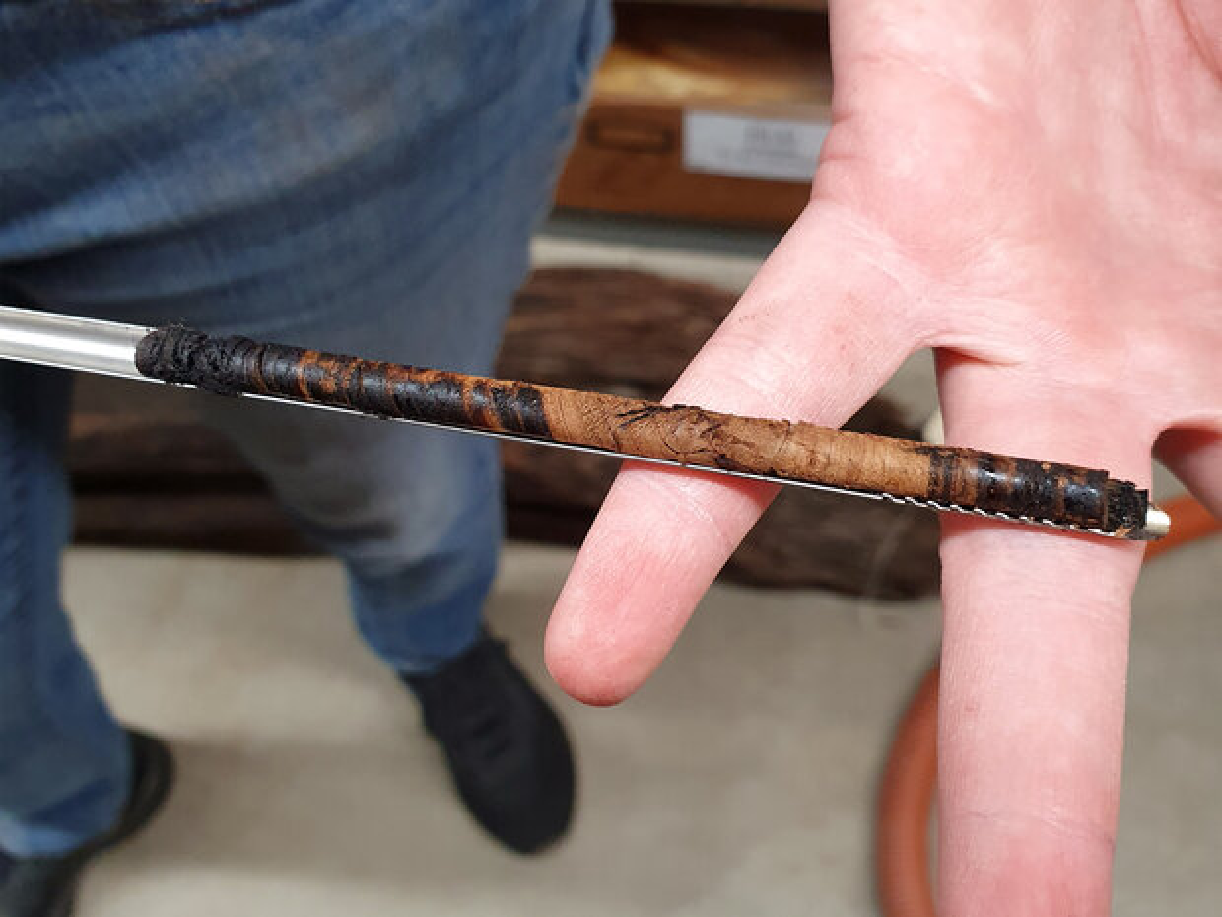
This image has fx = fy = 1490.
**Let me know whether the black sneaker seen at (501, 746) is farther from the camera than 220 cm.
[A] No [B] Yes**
A

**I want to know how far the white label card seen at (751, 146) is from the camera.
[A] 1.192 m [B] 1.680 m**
A

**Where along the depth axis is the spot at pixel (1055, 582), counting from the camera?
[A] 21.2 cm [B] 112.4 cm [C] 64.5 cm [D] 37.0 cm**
C

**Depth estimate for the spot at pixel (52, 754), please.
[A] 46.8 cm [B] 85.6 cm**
B

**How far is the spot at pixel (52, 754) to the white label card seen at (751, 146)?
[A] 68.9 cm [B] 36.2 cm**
A

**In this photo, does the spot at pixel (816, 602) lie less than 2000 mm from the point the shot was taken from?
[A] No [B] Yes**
B

